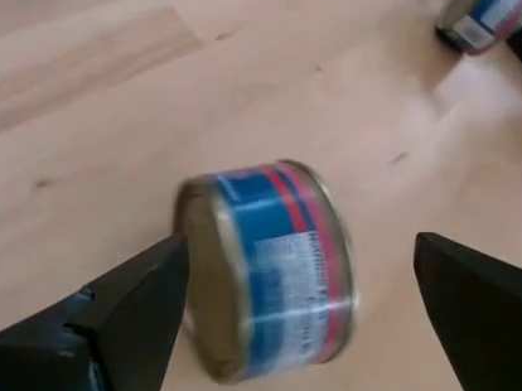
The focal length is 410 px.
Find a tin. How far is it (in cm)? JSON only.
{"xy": [265, 269], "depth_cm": 13.0}
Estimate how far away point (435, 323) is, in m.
0.096
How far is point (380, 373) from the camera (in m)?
0.228
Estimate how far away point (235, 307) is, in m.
0.129
